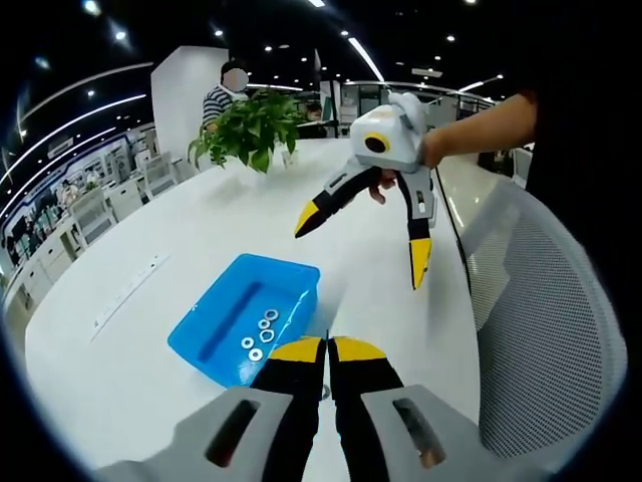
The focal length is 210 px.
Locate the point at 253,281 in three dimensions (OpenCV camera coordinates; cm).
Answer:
(-10.7, 5.8, 29.7)

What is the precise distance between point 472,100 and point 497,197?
6731 mm

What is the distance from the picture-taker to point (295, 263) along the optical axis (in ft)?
0.87

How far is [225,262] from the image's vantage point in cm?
35.6

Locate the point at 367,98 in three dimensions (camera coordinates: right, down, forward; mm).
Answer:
(1197, -4074, 4971)

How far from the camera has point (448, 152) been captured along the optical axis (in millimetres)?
238

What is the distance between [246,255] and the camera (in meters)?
0.28

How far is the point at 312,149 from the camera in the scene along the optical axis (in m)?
1.26

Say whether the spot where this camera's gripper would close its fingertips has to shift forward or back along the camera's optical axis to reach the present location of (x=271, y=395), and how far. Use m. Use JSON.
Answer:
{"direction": "back", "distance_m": 0.062}

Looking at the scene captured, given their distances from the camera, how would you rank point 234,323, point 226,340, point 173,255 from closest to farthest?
1. point 226,340
2. point 234,323
3. point 173,255

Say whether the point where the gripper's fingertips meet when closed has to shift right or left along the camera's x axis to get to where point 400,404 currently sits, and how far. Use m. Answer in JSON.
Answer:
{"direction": "right", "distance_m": 0.021}

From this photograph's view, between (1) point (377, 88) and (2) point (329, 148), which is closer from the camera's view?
(2) point (329, 148)

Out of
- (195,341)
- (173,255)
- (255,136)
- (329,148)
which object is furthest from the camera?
(329,148)

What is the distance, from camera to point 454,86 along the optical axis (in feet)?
12.91

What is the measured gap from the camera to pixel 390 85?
4.55 m

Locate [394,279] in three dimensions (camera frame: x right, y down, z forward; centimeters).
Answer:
(10.3, 5.6, 30.2)

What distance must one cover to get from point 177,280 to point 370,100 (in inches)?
251.95

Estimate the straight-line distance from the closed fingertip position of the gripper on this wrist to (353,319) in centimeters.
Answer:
14.3

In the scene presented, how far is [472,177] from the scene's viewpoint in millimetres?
3310

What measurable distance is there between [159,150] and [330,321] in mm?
3819

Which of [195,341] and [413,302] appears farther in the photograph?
[413,302]

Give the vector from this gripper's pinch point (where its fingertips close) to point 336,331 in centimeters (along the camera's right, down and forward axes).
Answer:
(0.9, 4.8, 12.0)

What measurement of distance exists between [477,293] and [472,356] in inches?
5.35

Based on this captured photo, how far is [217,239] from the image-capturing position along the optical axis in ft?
1.39

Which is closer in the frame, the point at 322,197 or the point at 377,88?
the point at 322,197

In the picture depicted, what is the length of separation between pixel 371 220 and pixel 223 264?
0.31m

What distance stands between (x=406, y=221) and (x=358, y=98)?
615.4 centimetres
